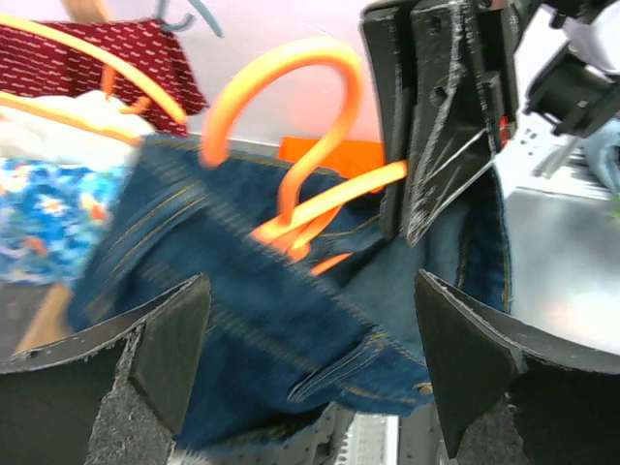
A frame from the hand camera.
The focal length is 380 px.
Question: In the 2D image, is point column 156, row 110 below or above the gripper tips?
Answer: Above.

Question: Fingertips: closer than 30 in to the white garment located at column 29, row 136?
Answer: Yes.

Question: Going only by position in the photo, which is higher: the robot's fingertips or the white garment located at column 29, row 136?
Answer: The white garment located at column 29, row 136.

